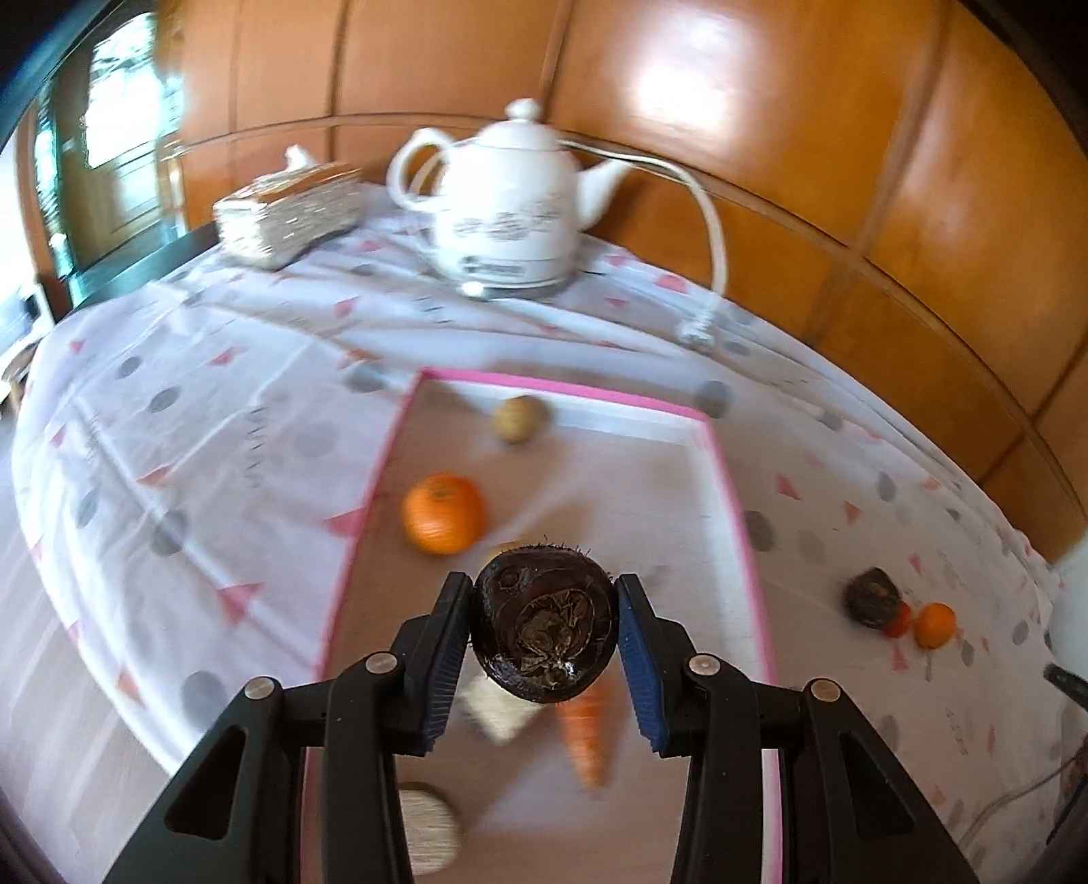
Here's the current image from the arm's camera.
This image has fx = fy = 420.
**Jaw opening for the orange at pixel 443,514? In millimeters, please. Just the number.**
38

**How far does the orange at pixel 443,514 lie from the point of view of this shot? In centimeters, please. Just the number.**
17.9

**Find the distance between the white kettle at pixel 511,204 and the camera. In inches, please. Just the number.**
12.1

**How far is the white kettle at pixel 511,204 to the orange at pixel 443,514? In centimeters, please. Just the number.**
28.3

